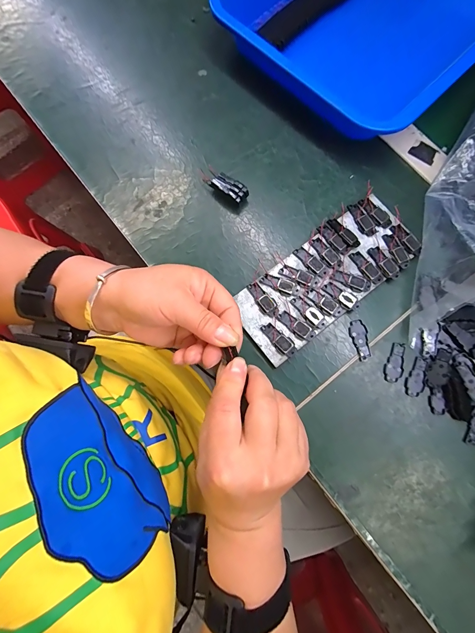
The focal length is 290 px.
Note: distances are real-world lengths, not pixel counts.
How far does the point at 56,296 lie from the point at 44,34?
36.6 centimetres

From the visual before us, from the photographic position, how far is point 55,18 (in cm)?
36.9

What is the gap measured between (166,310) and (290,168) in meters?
0.23

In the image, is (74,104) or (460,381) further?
(74,104)

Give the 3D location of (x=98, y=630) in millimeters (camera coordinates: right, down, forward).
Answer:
(-79, 178, 166)

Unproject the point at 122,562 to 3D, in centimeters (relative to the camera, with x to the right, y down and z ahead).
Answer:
(-7.5, 16.0, 19.1)

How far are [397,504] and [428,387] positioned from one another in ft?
0.35

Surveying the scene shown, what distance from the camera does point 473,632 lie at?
0.793 feet

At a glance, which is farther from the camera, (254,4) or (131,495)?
(254,4)

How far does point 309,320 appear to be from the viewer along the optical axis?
0.28 metres

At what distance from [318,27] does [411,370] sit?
1.362 feet

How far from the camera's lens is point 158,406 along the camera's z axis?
0.33m

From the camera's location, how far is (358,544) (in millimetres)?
857

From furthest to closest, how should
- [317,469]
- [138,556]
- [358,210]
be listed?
[358,210] → [317,469] → [138,556]

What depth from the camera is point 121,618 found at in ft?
0.57

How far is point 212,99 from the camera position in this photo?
34.6 centimetres

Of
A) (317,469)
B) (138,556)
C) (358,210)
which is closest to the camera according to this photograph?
(138,556)

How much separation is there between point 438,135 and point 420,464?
0.35 metres

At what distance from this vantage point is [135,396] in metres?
0.29

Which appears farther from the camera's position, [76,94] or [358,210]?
[76,94]

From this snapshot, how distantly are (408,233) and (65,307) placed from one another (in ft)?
1.09

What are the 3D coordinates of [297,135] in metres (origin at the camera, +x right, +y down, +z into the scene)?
(0.070, -0.209, 0.339)

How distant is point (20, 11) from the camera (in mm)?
374
